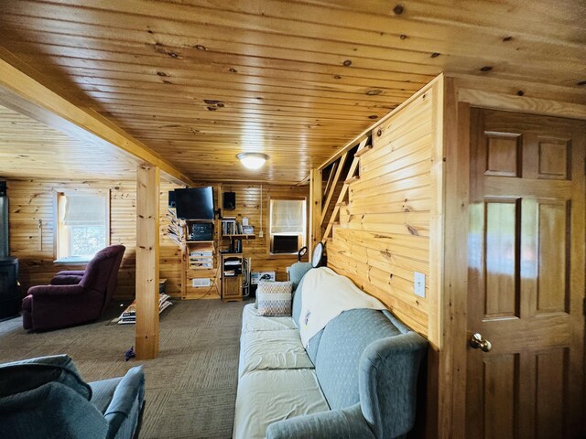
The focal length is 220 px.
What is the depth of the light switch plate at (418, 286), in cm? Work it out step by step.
Opposite edges: (419, 272), (419, 297)
Physical size ≈ 13.4 cm
Size in the image = 297 - 272 = 25 px
Distance = focal length × physical size / size in the image = 220 × 13.4 / 25 = 117.9 cm
